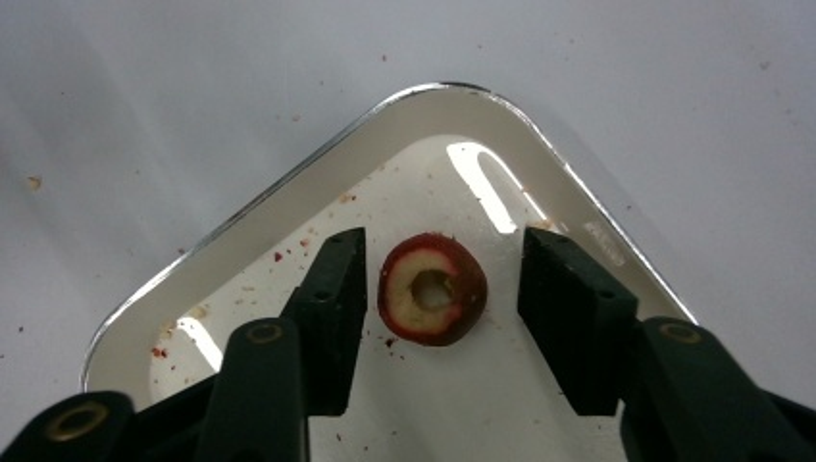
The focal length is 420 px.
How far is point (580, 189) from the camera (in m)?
0.10
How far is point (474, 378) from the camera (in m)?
0.12
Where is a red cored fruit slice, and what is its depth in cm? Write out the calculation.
Pixel: (432, 295)
Edges: (418, 340), (447, 237)
Size in pixels = √((447 - 418)² + (340 - 237)²) = 107 px
Physical size ≈ 2.7 cm
Distance = focal length × physical size / size in pixels = 420 × 2.7 / 107 = 10.6 cm
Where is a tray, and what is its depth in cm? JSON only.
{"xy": [445, 166], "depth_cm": 12.6}
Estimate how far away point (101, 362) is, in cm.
12.1
